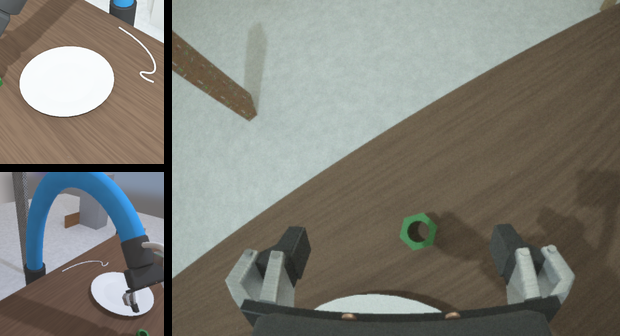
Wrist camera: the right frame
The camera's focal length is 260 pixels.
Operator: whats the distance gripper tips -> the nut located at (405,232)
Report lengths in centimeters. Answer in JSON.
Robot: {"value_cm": 11.4}
